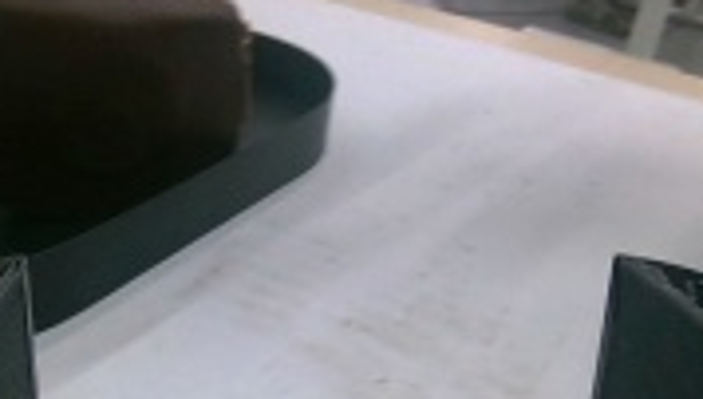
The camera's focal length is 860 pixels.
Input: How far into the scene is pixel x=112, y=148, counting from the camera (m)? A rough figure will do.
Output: 0.31 metres
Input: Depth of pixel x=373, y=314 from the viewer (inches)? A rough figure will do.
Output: 12 inches
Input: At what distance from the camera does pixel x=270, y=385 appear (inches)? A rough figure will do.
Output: 10 inches
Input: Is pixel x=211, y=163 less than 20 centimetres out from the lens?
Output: no
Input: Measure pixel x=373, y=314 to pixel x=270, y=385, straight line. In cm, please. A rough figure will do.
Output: 6 centimetres
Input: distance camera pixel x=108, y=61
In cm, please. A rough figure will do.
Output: 30 centimetres
